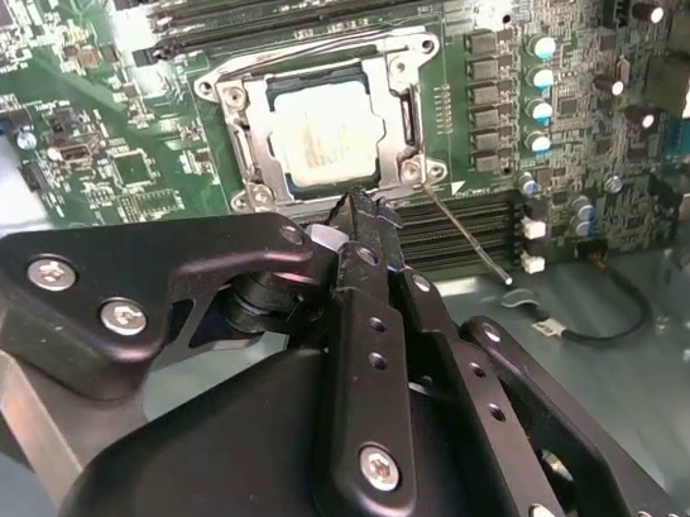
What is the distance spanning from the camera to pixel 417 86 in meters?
0.208

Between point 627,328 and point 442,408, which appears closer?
point 442,408

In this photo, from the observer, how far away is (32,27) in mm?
194

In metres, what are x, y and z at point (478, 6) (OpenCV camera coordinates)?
(0.052, -0.098, 0.195)

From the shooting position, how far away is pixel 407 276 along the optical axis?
0.126m

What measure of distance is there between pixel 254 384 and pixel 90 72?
18.8 centimetres

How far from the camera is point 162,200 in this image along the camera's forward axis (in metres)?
0.238

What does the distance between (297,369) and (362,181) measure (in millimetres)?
159

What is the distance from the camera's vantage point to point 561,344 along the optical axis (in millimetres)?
223

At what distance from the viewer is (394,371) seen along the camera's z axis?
0.083m

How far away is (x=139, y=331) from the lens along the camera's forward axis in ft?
0.223

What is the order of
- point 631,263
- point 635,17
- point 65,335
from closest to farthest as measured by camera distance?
point 65,335
point 635,17
point 631,263

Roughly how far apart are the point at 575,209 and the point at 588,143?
0.033 metres

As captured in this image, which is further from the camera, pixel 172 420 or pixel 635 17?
pixel 635 17

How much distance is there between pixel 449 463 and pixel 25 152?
0.761 ft

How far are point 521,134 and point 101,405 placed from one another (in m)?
0.207

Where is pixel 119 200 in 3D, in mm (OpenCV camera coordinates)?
(-109, -28, 237)

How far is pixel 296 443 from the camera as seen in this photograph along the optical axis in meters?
0.068

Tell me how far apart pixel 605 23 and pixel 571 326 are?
0.417ft

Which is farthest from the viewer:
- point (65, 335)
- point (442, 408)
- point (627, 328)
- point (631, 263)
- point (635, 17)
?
point (631, 263)

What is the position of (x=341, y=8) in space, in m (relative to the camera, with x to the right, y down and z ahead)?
(-0.001, -0.097, 0.192)

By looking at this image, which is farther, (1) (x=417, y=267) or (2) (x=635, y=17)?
(1) (x=417, y=267)

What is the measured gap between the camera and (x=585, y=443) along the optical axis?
0.311 ft
